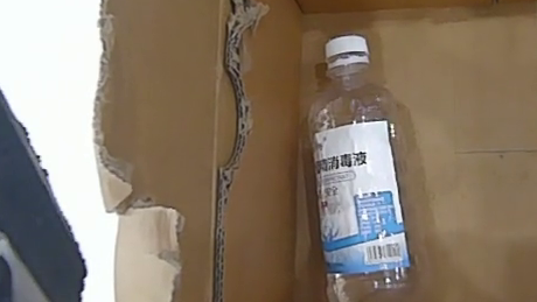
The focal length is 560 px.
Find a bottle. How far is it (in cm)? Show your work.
Pixel: (353, 118)
Edge pixels: (316, 180), (399, 170)
Size in pixels = √((399 - 316)² + (180 - 170)²) = 84 px
Physical size ≈ 5.3 cm
Depth = focal length × physical size / size in pixels = 560 × 5.3 / 84 = 35.3 cm
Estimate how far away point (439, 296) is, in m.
0.381
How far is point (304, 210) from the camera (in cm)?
40.4
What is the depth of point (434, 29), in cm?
42.0
